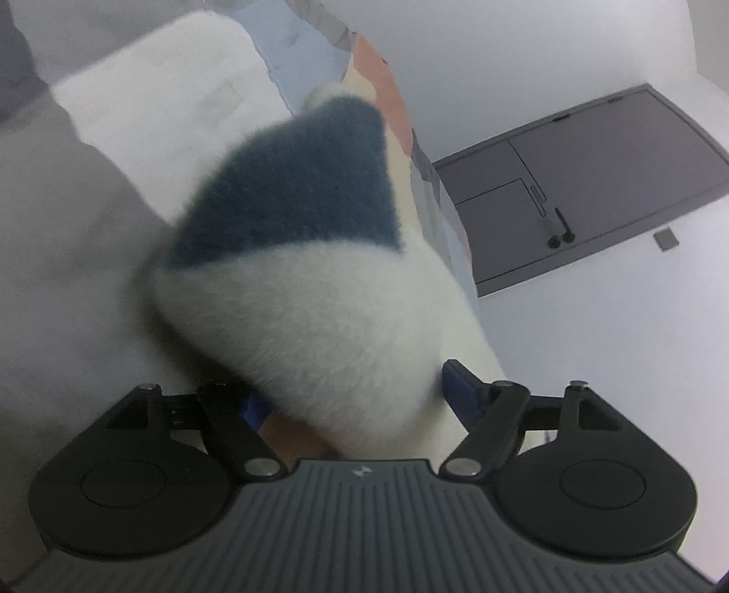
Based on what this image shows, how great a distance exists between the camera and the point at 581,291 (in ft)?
3.218

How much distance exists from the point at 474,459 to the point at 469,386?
0.055 meters

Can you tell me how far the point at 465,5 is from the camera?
1.075 meters

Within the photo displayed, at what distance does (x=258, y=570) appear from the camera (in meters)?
0.035

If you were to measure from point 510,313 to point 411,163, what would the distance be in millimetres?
782

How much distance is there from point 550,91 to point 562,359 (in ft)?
4.544

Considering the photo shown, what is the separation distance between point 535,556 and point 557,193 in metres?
1.513

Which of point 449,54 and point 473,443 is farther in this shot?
point 449,54

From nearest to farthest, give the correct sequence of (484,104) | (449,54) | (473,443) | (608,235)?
(473,443)
(608,235)
(449,54)
(484,104)

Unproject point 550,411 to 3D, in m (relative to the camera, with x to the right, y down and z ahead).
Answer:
(0.058, 0.037, 0.088)

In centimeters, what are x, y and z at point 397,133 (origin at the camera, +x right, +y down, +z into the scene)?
(6.0, -25.3, 51.6)

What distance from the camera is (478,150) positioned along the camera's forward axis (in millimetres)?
1649

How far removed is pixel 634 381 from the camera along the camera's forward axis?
72.2cm

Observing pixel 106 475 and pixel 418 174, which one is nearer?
pixel 106 475

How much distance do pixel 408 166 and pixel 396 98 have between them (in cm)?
15.3

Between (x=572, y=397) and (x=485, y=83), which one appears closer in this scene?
(x=572, y=397)

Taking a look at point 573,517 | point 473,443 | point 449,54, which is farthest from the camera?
point 449,54

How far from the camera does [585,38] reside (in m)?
1.077

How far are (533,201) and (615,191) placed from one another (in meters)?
0.380

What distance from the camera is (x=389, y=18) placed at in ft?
3.809

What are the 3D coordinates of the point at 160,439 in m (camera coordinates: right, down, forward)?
(-0.045, 0.034, 0.062)

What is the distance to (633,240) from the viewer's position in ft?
3.047

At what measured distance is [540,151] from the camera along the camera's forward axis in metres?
1.398
